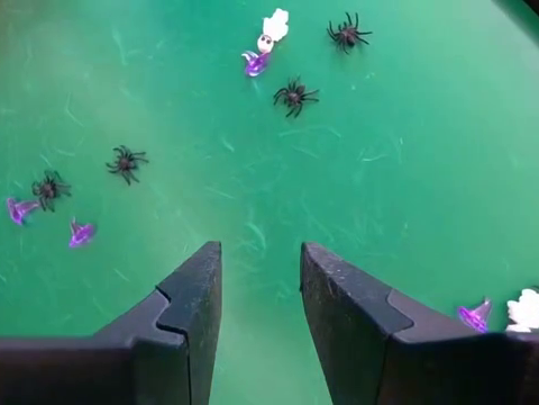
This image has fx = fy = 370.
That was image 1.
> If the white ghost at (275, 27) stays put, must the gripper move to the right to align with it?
yep
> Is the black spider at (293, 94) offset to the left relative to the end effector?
nope
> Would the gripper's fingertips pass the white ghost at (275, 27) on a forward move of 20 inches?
yep
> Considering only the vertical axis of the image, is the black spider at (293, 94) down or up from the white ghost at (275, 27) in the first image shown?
down
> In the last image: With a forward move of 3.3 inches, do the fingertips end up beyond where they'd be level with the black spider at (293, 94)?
nope
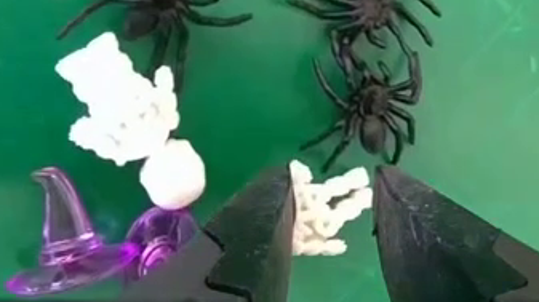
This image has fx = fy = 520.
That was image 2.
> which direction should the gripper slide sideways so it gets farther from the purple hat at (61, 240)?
right
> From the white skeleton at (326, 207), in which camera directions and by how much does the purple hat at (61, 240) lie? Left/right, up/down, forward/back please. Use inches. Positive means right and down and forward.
(-2.1, 0.2, -0.4)
